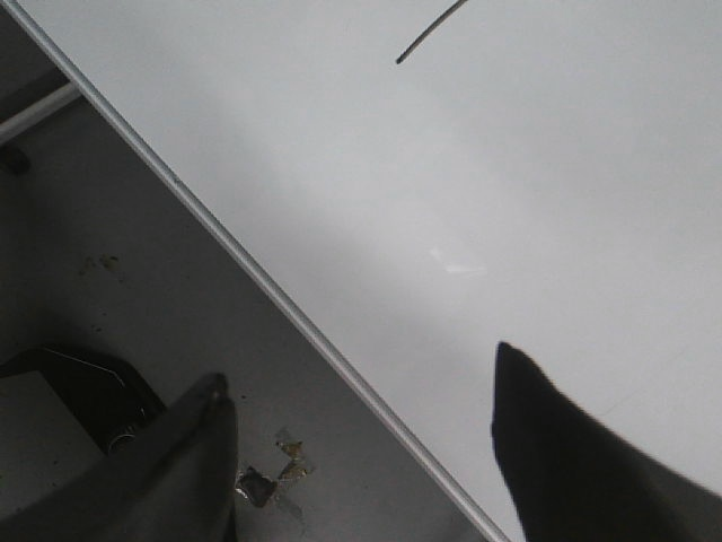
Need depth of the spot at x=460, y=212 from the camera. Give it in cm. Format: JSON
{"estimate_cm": 34.9}

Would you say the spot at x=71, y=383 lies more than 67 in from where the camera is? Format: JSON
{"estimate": false}

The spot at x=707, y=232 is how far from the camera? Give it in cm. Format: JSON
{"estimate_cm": 27.7}

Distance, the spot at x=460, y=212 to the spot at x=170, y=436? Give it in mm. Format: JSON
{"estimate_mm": 286}

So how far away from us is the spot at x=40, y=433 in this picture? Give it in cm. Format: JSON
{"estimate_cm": 76.8}

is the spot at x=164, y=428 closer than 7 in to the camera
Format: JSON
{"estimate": true}

